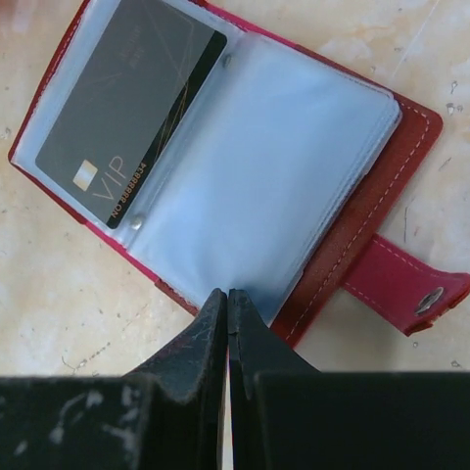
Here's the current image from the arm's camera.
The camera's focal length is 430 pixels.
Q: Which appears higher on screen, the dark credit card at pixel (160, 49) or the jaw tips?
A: The dark credit card at pixel (160, 49)
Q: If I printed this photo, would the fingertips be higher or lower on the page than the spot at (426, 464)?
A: Higher
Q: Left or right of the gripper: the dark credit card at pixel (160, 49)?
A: Left
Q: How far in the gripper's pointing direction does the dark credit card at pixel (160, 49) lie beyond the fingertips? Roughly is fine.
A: Around 0.08 meters
